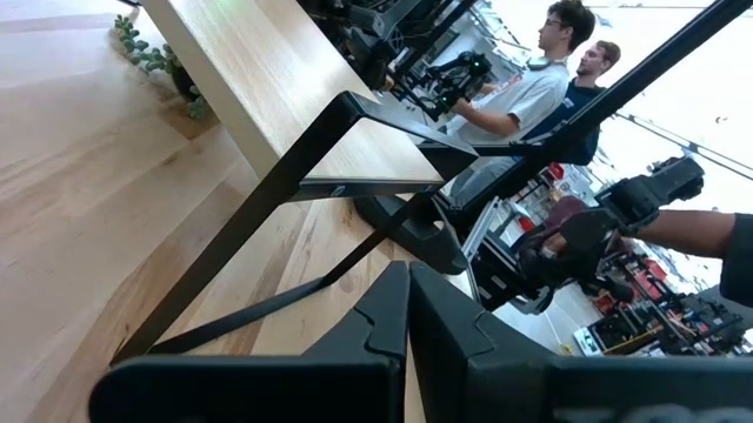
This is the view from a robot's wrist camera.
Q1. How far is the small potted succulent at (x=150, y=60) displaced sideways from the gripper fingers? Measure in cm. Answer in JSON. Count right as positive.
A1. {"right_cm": -22.9}

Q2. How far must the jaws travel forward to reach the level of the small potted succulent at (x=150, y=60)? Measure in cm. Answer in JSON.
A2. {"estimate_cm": 29.0}

